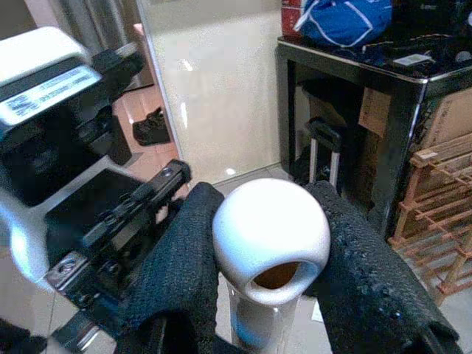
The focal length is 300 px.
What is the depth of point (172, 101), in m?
1.323
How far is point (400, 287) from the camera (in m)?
0.059
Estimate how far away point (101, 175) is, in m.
0.160
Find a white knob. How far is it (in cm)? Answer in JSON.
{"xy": [271, 237], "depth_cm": 6.6}
